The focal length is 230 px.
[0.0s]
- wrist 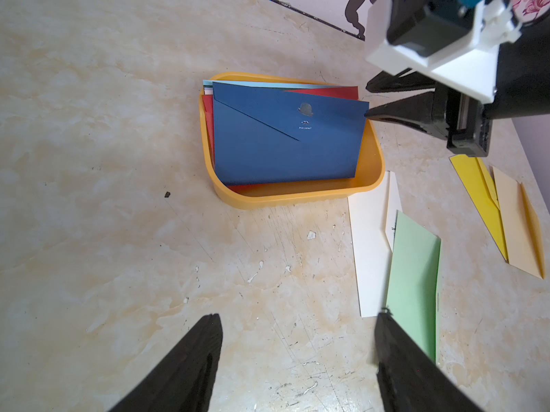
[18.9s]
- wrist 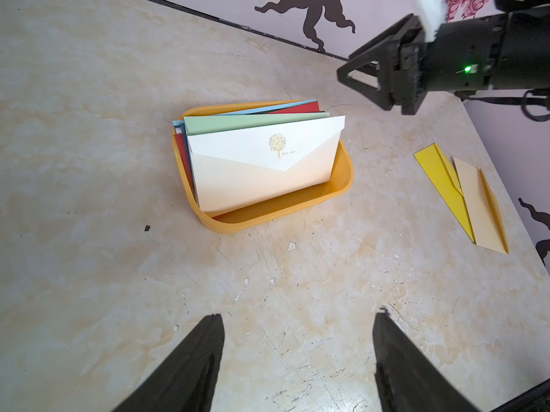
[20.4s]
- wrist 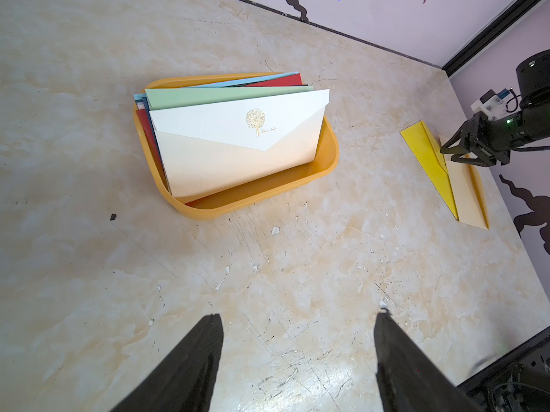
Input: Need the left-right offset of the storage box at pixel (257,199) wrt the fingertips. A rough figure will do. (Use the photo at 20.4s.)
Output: left: 4 centimetres
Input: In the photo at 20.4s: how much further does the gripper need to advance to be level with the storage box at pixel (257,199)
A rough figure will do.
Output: ~18 centimetres
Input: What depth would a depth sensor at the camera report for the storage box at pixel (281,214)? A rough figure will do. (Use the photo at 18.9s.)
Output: ~29 centimetres
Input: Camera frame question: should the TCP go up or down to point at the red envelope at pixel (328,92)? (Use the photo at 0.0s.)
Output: up
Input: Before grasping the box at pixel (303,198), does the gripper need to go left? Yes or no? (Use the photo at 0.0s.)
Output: no
